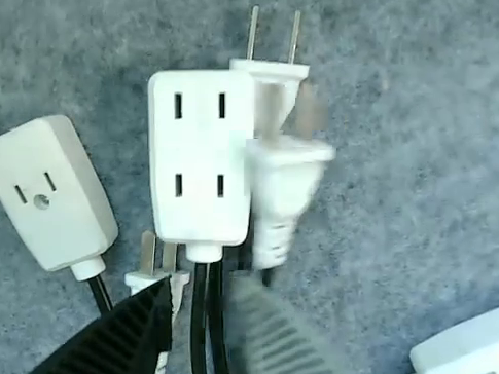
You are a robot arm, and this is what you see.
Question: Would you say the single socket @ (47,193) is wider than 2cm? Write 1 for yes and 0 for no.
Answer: 1

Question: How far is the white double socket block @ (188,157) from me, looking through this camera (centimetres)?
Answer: 13.5cm

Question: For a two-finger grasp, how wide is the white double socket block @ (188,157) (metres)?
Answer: 0.028m

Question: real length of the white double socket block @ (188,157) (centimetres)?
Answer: 5.7cm

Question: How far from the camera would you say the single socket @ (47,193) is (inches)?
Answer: 6.0in

